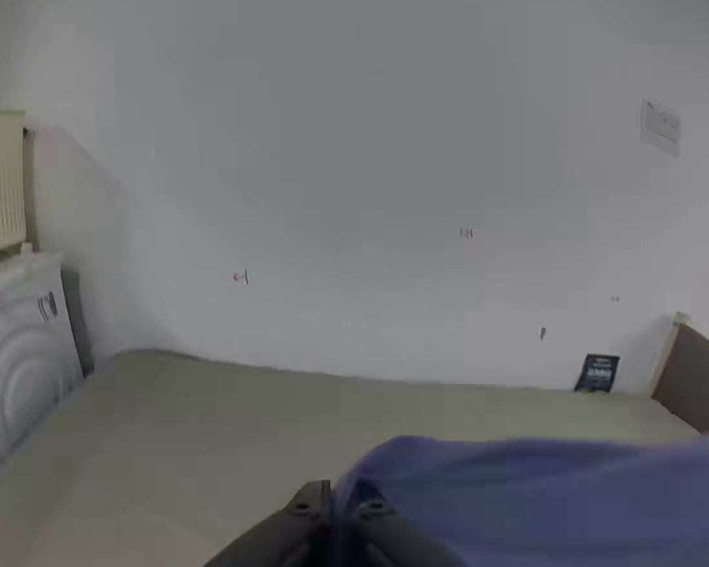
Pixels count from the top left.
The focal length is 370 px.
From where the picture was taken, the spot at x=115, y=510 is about 485 millimeters away.
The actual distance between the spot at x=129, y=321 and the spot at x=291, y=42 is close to 1017 millimeters.
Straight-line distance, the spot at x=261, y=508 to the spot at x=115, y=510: 287 millimeters.
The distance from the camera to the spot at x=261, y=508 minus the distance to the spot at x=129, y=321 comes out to -530 millimeters.
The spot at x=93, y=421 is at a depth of 699 millimeters.
